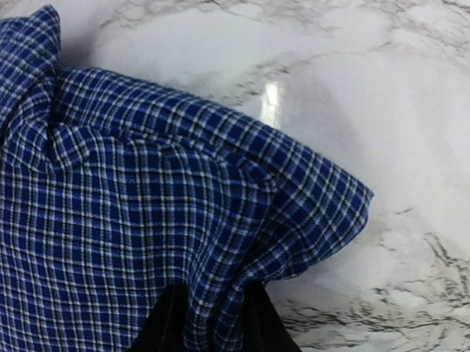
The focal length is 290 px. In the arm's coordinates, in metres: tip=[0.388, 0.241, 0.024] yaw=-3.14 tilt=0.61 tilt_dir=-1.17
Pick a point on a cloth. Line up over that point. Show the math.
Cloth: at (101, 188)
Where the gripper would land: (203, 296)
Offset right in the picture ≈ -0.042 m
Offset up in the picture ≈ 0.038 m
Picture right, in the arm's axes = (cos(yaw), sin(yaw)) = (cos(-3.14), sin(-3.14)) = (-1.000, -0.002)
Picture up, in the arm's axes = (-sin(yaw), cos(yaw)) = (0.002, -1.000)
Move = offset right × picture right + offset up × picture up = -0.042 × (-1.000, -0.002) + 0.038 × (0.002, -1.000) = (0.042, -0.038) m
Goal = tip + move = (0.388, 0.241) + (0.042, -0.038) = (0.430, 0.203) m
Length of the move = √(0.042² + (-0.038)²) = 0.057 m
Lined up already (within 0.02 m)? 0.057 ≥ 0.02, so no
